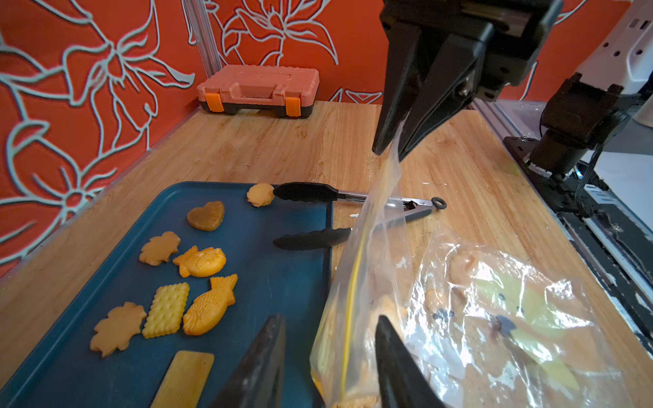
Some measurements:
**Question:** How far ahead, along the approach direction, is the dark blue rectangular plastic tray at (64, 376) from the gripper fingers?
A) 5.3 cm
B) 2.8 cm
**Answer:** A

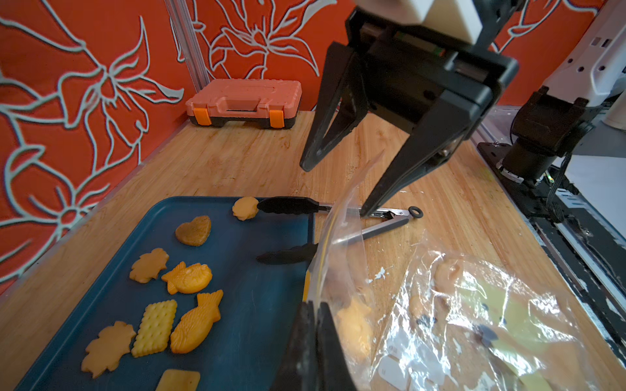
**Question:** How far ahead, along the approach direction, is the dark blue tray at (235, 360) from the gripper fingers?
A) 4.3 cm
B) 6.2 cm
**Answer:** B

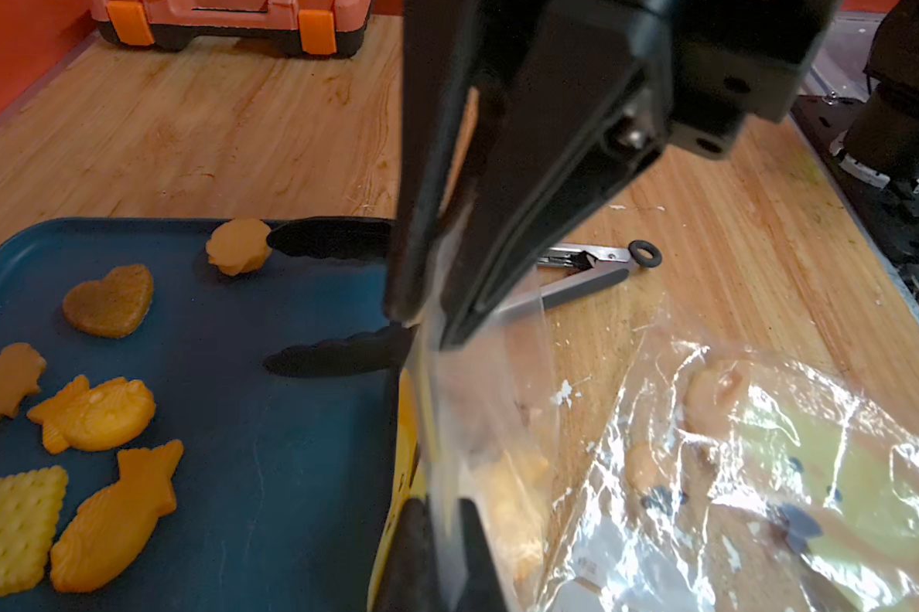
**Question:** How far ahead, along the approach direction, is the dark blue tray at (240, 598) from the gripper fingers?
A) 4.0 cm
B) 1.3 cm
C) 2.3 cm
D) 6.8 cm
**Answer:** D

